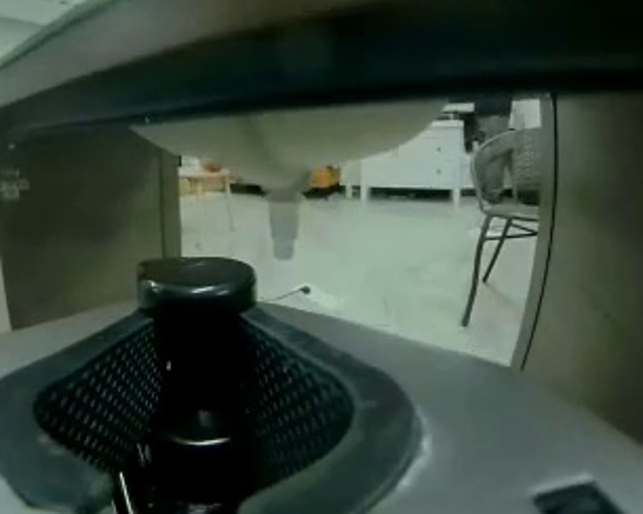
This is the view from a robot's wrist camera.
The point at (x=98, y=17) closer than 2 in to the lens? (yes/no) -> no
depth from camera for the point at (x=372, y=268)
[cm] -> 175.7 cm
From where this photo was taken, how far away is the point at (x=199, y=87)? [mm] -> 156 mm
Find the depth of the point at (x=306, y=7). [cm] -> 11.6 cm
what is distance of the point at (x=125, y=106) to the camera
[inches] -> 7.0 in
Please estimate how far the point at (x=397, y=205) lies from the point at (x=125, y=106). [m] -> 3.342 m
